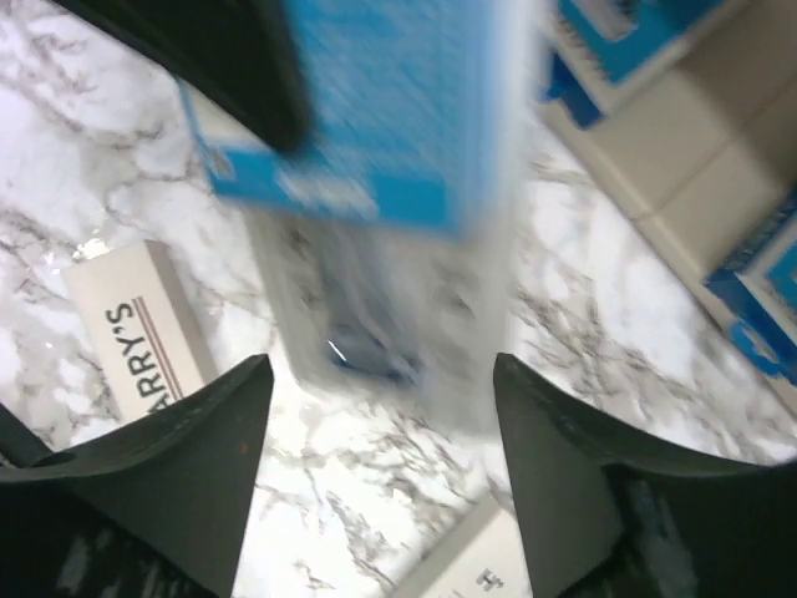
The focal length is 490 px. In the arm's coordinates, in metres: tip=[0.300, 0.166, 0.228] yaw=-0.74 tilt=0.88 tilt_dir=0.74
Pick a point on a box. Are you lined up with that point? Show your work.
Box: pixel (126, 292)
Where the gripper would land if it went straight down: (362, 329)
Error right in the picture ≈ -0.152 m
Error up in the picture ≈ 0.029 m
Picture right, in the arm's axes = (cos(yaw), sin(yaw)) = (cos(-0.74), sin(-0.74)) = (0.738, -0.674)
Picture up, in the arm's axes = (-sin(yaw), cos(yaw)) = (0.674, 0.738)
Move = error right × picture right + error up × picture up = -0.152 × (0.738, -0.674) + 0.029 × (0.674, 0.738) = (-0.093, 0.124) m
New position = tip + move = (0.300, 0.166) + (-0.093, 0.124) = (0.207, 0.290) m
Length of the move = √((-0.093)² + 0.124²) = 0.155 m
Lined up (within 0.02 m)? 0.155 ≥ 0.02, so no
